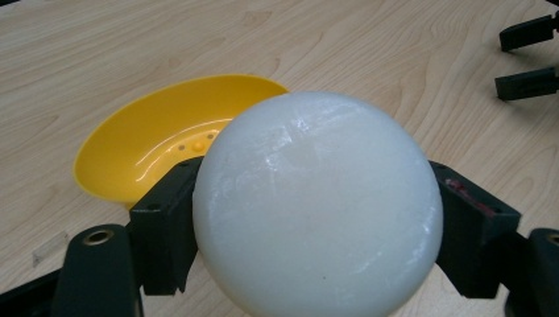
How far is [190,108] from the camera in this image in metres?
0.188

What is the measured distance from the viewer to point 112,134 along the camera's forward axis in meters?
0.166

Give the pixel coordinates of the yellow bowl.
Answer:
(168, 141)

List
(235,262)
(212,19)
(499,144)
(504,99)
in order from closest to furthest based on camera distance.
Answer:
1. (235,262)
2. (499,144)
3. (504,99)
4. (212,19)

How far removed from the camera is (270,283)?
0.205 ft

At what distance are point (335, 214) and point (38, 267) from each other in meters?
0.196

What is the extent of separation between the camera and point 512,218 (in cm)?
6.5

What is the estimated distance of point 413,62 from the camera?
28.7cm

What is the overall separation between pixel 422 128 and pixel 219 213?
22.6 centimetres

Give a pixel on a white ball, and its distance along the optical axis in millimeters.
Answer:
[317,204], 67 millimeters

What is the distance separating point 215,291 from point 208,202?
12.4 centimetres

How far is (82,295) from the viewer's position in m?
0.049

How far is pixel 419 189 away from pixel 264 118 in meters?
0.043

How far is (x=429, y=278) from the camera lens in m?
0.182

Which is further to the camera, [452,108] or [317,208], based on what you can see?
[452,108]

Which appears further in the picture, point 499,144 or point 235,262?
point 499,144

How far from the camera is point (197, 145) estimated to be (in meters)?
0.192

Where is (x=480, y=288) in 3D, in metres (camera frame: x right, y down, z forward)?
(0.050, 0.032, 0.069)

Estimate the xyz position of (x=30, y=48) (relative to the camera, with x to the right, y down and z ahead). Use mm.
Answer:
(-231, -103, 265)
